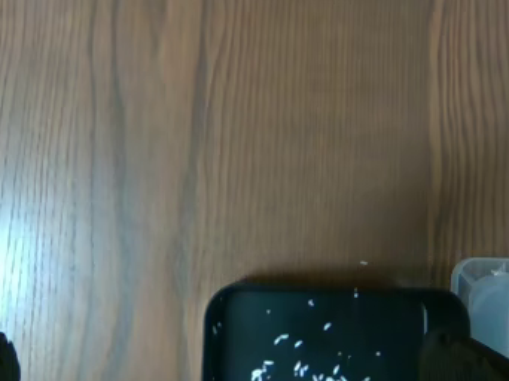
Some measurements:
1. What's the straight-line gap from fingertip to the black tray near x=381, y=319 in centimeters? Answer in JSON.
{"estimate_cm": 31.1}
